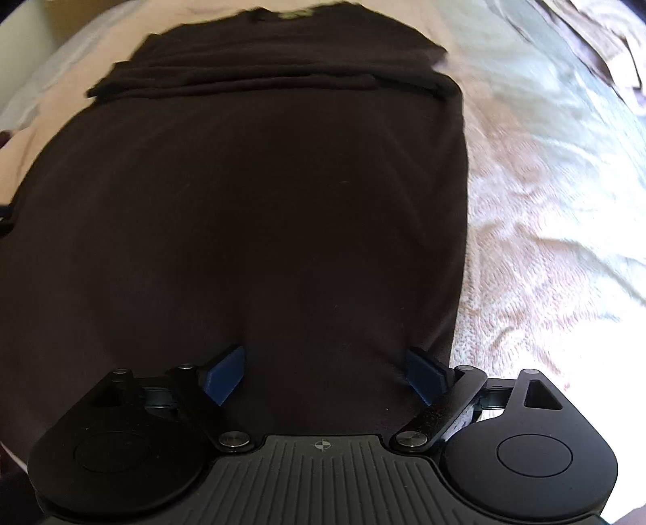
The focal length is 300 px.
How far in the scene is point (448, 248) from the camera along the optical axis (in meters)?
0.16

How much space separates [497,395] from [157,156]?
27.0 cm

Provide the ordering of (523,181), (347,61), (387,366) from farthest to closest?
(347,61)
(523,181)
(387,366)

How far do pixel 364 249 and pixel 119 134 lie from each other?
0.28 meters

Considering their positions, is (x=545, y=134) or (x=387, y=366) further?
(x=545, y=134)

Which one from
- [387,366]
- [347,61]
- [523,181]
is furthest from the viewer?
[347,61]

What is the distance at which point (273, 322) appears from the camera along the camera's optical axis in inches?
5.71

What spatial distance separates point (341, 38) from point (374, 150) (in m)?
0.23

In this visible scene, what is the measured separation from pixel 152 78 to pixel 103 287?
0.912 ft

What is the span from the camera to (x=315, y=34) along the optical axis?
29.0 cm

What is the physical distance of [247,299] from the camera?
0.15m

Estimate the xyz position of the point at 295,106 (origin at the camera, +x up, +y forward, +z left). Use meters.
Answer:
(0.144, 0.217, 0.026)

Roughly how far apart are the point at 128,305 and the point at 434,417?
6.60 inches

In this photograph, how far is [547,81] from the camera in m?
0.30

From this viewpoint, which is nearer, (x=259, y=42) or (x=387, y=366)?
(x=387, y=366)

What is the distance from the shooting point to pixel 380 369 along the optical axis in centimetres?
13.4

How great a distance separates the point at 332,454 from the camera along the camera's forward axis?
0.179ft

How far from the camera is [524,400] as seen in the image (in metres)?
0.07

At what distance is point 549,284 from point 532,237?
0.111 ft

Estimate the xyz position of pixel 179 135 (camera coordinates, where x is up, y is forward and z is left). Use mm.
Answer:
(126, 215, 126)

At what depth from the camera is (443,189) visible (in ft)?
0.58

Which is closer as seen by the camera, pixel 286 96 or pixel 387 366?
pixel 387 366

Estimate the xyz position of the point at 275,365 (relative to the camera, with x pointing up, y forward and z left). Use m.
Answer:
(-0.039, 0.136, 0.024)
